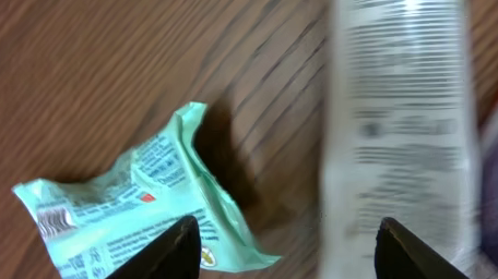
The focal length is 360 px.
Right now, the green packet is 12.5 centimeters from the gripper tips.
